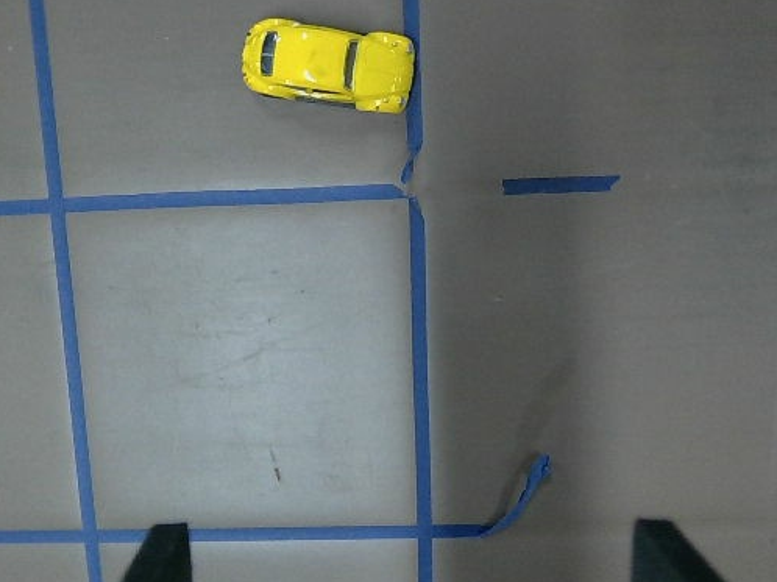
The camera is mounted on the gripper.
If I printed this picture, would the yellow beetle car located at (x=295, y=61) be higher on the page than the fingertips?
Yes.
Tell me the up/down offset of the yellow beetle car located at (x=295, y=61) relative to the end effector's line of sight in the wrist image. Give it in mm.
Moving 152 mm up aligns it.
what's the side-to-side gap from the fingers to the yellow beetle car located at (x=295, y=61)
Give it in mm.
It comes to 51 mm left.
